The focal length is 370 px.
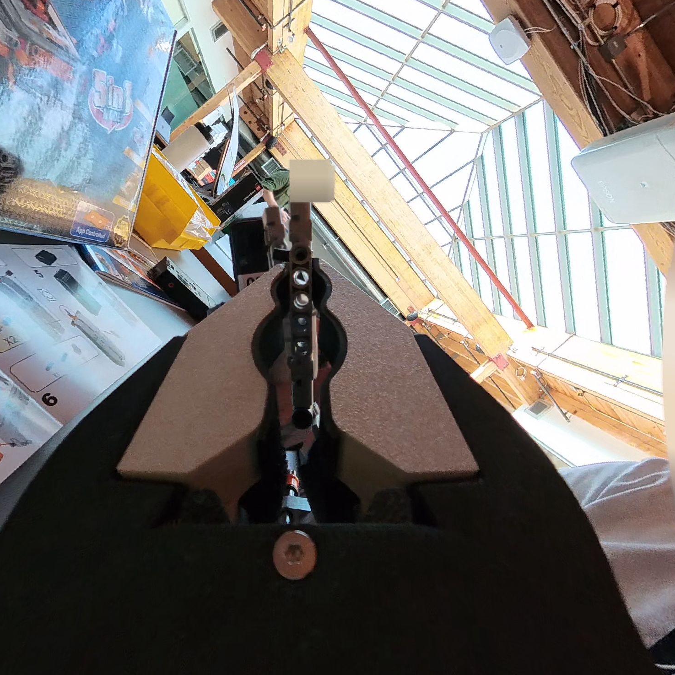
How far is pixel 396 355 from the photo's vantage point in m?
0.091

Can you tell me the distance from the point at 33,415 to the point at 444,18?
648.3 centimetres

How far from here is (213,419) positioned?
74 mm

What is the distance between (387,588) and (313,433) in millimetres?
108

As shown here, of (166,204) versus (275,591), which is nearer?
(275,591)

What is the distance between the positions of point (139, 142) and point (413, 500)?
0.371 m

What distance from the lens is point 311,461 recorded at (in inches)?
6.09

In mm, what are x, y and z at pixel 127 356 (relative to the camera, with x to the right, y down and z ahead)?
(-167, 14, 282)

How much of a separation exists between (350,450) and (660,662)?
1.171 feet

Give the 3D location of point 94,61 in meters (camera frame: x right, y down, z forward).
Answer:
(-0.168, -0.190, 0.220)

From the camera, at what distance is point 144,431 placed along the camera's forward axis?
2.78 inches

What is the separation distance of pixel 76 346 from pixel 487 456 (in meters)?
0.250

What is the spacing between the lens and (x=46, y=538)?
0.056 metres

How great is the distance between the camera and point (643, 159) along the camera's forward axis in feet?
6.375

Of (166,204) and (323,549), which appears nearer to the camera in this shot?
(323,549)

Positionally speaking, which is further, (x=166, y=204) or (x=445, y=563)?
(x=166, y=204)

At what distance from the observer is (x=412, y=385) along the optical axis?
0.084m

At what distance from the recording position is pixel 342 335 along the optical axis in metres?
0.096

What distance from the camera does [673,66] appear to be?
2.323 meters

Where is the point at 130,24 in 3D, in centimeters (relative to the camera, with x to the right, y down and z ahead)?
(-16.0, -24.1, 24.7)

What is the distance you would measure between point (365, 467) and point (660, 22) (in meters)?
3.433
